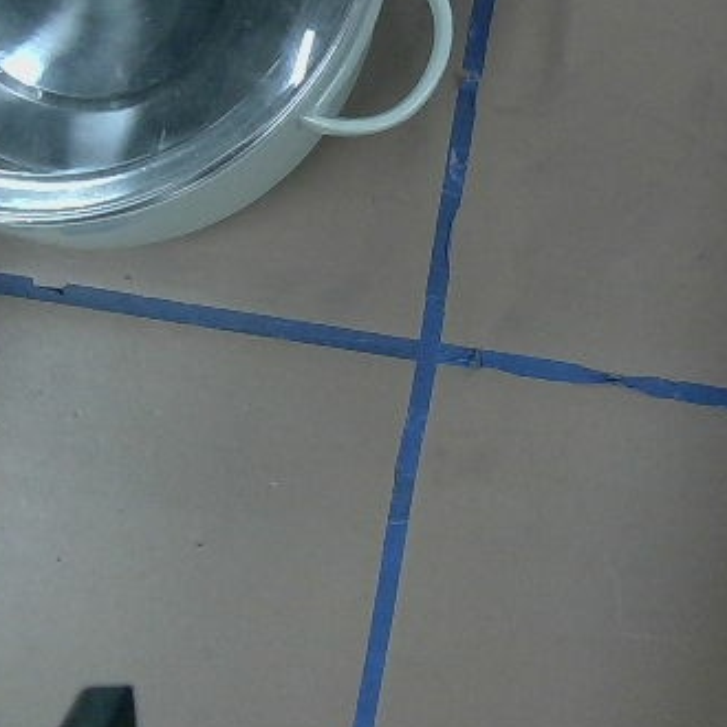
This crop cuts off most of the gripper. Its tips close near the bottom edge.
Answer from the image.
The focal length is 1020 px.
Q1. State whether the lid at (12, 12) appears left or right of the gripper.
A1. left

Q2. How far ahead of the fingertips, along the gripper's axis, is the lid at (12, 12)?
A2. 259 millimeters

